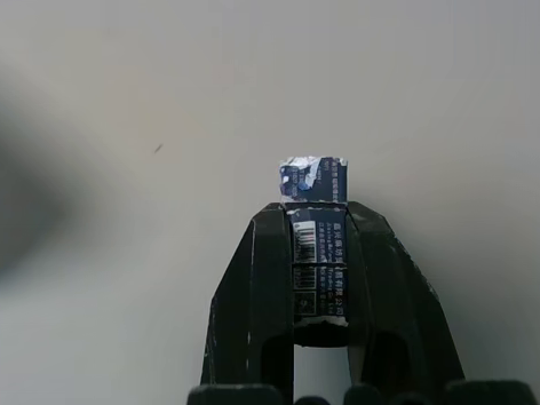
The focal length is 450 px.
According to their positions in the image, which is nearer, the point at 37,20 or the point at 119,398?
the point at 119,398

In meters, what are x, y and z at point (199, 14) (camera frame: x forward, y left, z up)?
(0.189, 0.030, 0.080)

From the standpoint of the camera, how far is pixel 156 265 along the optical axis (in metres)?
0.16

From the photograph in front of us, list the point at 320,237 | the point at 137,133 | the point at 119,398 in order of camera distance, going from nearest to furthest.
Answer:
the point at 320,237
the point at 119,398
the point at 137,133

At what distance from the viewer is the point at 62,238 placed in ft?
0.54

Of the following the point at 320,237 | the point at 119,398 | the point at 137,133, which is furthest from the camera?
the point at 137,133

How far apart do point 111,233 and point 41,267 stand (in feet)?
0.09

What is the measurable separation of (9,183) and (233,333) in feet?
0.44

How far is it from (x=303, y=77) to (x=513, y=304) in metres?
0.11

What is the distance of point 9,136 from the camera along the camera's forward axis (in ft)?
0.58

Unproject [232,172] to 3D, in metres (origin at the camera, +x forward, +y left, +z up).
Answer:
(0.170, 0.014, 0.011)

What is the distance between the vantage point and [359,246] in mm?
98

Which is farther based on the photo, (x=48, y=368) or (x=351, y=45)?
(x=351, y=45)

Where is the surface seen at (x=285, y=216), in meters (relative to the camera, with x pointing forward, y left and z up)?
(0.111, -0.004, -0.003)

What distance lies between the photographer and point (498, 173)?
16.6cm

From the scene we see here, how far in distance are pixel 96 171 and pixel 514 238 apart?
0.16 m

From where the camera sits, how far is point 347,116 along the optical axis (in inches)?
6.87

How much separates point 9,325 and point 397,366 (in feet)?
0.45

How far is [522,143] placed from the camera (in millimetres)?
169

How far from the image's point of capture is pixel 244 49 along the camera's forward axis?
0.18 meters

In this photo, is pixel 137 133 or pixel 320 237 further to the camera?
pixel 137 133

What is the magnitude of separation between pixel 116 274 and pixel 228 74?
0.09 metres

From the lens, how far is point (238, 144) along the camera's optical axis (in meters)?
0.17
